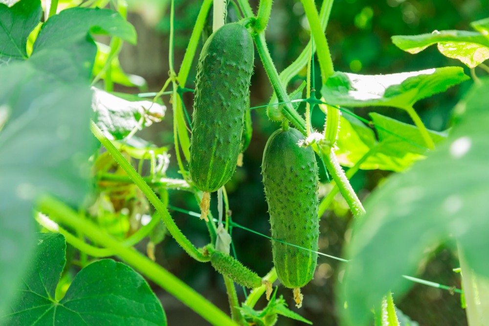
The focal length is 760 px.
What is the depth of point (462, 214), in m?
0.300
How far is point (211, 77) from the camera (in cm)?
49.1
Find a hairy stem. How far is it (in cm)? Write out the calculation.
Location: (149, 196)
Edges: (91, 121), (201, 260)
Size in pixels = sqrt((201 - 91)**2 + (260 - 121)**2) = 177 px
True size ~ 11.6 cm
Distance = focal length * true size / size in pixels = 760 * 11.6 / 177 = 49.8 cm
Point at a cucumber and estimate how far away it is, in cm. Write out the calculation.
Location: (219, 107)
Edges: (203, 218), (233, 22)
Size in pixels = sqrt((233 - 203)**2 + (218 - 22)**2) = 198 px
True size ~ 12.8 cm
Distance = focal length * true size / size in pixels = 760 * 12.8 / 198 = 49.1 cm
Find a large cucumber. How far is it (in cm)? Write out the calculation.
Location: (292, 207)
Edges: (286, 130), (298, 304)
Size in pixels = sqrt((298 - 286)**2 + (304 - 130)**2) = 174 px
True size ~ 11.7 cm
Distance = focal length * true size / size in pixels = 760 * 11.7 / 174 = 51.1 cm
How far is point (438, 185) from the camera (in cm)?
31.2
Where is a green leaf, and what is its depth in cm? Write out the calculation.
Location: (388, 87)
Edges: (321, 93), (468, 78)
Size in pixels = sqrt((468 - 321)**2 + (93 - 78)**2) = 148 px
True size ~ 8.7 cm
Distance = focal length * true size / size in pixels = 760 * 8.7 / 148 = 44.7 cm
